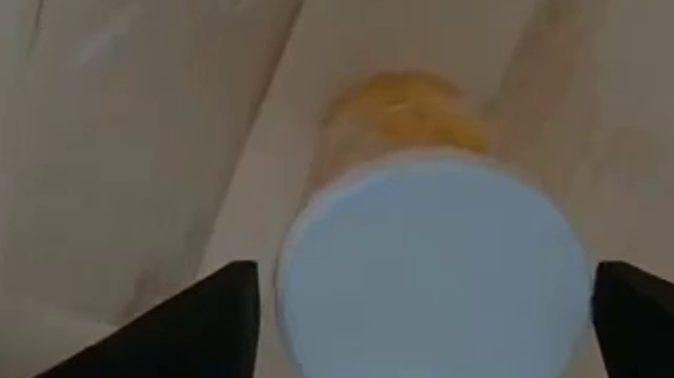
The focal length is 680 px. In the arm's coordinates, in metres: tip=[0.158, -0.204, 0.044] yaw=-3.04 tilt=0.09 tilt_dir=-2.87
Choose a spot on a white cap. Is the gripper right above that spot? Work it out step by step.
White cap: pixel (433, 271)
Where the gripper would land: (436, 296)
Gap right in the image ~ -0.001 m
Gap up in the image ~ 0.006 m
Image right, in the arm's axes = (cos(yaw), sin(yaw)) = (cos(-3.04), sin(-3.04)) = (-0.995, -0.101)
Image up, in the arm's axes = (-sin(yaw), cos(yaw)) = (0.101, -0.995)
Move = gap right * image right + gap up * image up = -0.001 * (-0.995, -0.101) + 0.006 * (0.101, -0.995) = (0.002, -0.006) m
Goal = tip + move = (0.158, -0.204) + (0.002, -0.006) = (0.160, -0.210) m
Length of the move = sqrt(0.002**2 + (-0.006)**2) = 0.006 m
Lined up (within 0.02 m)? 0.006 < 0.02, so yes
